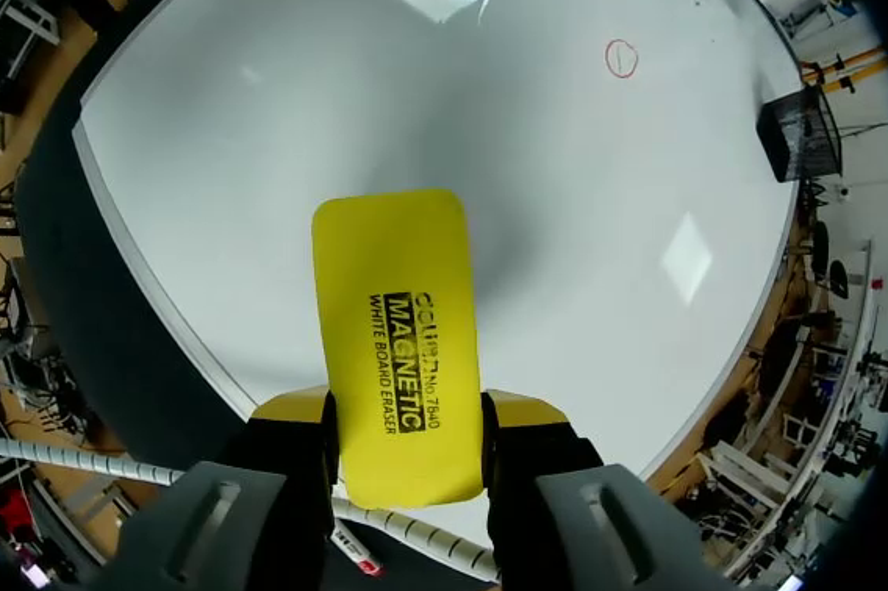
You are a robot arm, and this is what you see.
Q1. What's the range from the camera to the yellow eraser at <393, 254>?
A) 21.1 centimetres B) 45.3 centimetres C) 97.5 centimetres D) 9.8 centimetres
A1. D

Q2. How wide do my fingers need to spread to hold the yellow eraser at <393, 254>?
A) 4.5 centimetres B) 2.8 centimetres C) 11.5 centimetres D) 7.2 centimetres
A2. A

